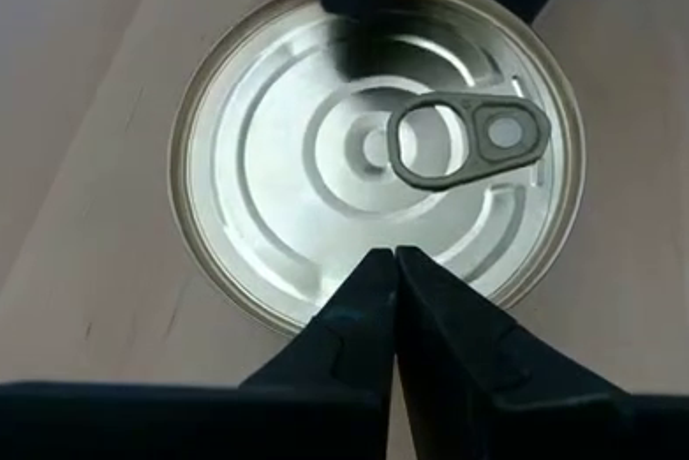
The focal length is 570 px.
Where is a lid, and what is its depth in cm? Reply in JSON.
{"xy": [293, 198], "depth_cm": 10.9}
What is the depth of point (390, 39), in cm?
11.5
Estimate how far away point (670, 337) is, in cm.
12.5
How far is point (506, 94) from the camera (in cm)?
11.1
